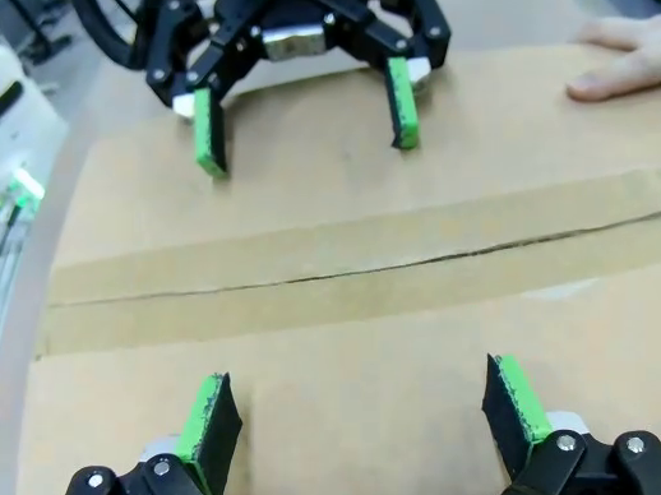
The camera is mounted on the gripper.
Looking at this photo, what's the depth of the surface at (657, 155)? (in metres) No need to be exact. 0.18 metres.
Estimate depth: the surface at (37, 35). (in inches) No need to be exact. 99 inches.
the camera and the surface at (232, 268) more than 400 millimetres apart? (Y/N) N.
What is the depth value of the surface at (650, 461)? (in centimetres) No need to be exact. 7 centimetres.
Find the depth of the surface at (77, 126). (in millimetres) 462 millimetres.
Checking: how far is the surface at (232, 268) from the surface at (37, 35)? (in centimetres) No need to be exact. 338 centimetres.
